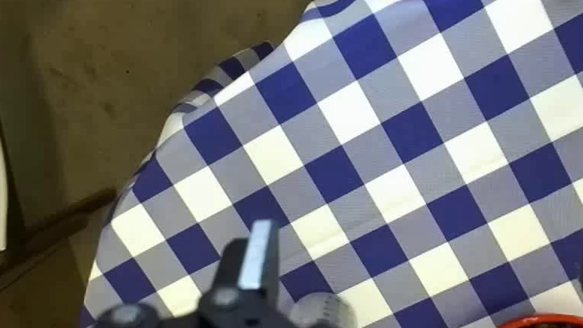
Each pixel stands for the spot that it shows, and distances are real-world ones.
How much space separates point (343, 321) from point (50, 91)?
1121 millimetres

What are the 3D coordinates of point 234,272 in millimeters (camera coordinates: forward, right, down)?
(132, -13, 26)

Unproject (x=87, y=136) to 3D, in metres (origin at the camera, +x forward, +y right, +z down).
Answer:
(1.409, -0.501, -0.068)

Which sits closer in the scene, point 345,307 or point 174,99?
point 345,307

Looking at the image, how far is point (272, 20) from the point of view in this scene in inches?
49.34

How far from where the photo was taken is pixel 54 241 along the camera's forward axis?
3.761ft

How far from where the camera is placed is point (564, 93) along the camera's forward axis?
46.4 centimetres

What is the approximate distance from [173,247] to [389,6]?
0.312m

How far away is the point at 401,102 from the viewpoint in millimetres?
490

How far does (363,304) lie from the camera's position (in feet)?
1.800

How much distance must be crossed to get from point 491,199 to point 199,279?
30.0 centimetres

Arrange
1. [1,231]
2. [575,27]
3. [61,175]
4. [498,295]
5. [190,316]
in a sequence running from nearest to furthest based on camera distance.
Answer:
1. [190,316]
2. [575,27]
3. [498,295]
4. [1,231]
5. [61,175]

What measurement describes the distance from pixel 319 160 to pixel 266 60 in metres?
0.103

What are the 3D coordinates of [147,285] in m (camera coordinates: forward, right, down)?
(0.585, -0.149, 0.126)

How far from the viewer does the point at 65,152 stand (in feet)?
4.695

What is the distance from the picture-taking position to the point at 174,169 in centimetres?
54.3

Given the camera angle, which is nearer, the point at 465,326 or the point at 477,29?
the point at 477,29

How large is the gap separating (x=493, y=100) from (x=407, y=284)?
0.631 ft

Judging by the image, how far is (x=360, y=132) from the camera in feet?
1.651

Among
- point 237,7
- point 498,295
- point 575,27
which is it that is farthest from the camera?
point 237,7

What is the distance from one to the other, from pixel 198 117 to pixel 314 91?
0.111 metres

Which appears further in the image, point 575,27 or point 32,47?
point 32,47

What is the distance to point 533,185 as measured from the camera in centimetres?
48.9
